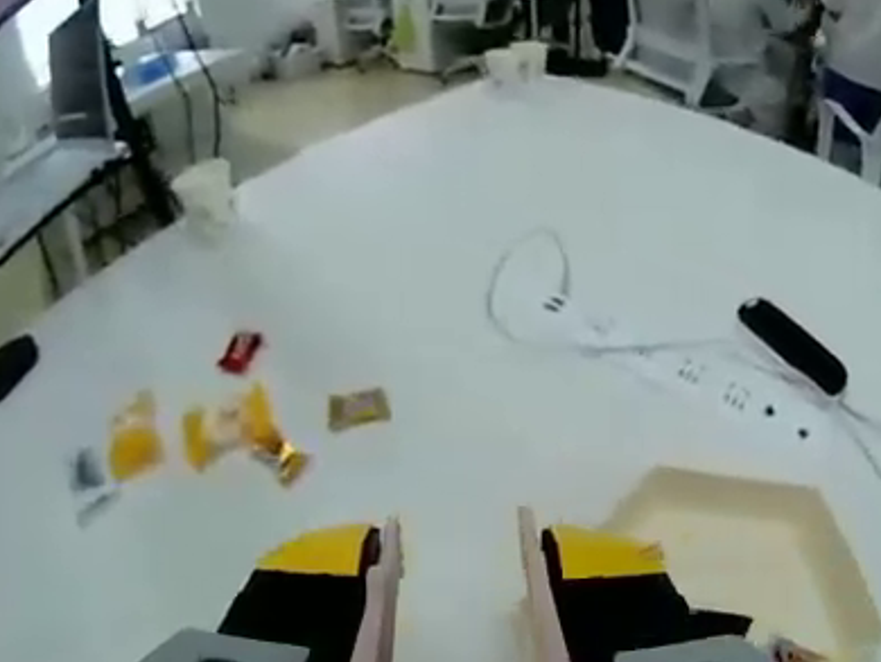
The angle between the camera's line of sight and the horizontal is 45°.
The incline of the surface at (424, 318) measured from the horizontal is 0°.
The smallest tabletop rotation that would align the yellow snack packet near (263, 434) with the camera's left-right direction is 53°.
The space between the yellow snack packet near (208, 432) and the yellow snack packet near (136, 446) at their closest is 1.8 cm.
